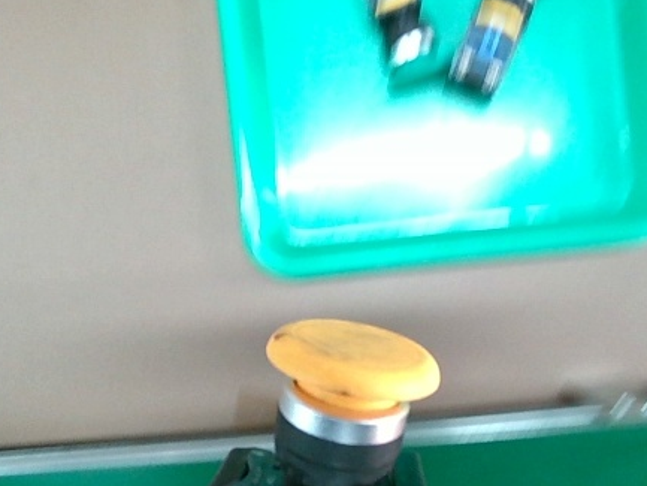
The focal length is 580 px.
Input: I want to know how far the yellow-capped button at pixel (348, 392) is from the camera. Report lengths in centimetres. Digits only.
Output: 12.4
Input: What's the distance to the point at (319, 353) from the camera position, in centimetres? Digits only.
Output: 13.1
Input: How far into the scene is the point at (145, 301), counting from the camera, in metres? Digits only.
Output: 0.370
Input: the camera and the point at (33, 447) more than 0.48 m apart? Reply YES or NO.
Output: NO.
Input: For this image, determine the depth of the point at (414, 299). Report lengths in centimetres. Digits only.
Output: 35.2
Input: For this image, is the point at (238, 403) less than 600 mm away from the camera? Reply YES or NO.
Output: YES.
